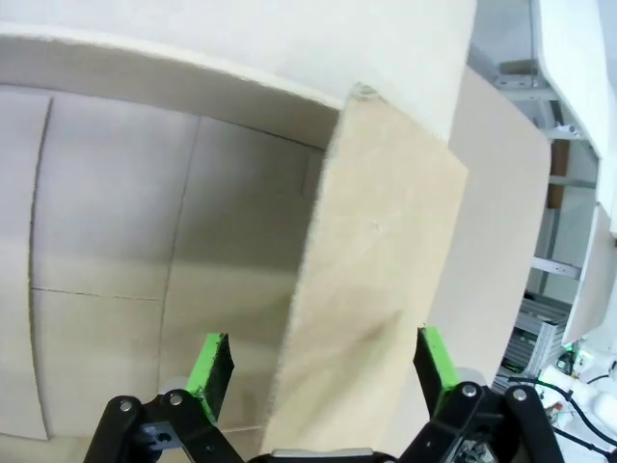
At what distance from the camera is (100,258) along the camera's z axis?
0.192 metres

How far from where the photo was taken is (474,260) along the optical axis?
39.5cm

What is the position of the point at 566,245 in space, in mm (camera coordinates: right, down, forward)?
(1823, 39, 2008)

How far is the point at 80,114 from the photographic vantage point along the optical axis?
0.549 feet

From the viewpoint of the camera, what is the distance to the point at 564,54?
479 millimetres

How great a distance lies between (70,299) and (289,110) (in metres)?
0.177

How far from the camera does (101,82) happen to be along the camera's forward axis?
5.40 inches

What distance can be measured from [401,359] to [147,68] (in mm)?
186

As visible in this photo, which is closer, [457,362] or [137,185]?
[137,185]

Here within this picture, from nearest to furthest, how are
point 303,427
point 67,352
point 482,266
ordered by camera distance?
point 303,427
point 67,352
point 482,266

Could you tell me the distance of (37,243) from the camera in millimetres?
168

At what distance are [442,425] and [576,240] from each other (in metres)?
2.609

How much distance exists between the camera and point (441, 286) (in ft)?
1.206

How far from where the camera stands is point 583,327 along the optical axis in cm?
118.1

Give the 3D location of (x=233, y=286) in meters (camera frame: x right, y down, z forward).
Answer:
(-0.053, 0.033, 0.243)

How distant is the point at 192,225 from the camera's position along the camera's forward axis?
8.61 inches

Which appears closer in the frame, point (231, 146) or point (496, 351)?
point (231, 146)

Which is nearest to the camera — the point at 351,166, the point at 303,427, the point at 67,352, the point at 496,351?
the point at 351,166

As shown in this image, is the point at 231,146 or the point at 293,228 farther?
the point at 293,228

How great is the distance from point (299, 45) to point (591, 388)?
1551mm

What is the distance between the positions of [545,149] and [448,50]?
1.380 ft

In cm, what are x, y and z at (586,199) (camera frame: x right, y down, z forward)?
(192.8, -28.3, 187.5)

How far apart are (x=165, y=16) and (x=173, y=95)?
58 millimetres
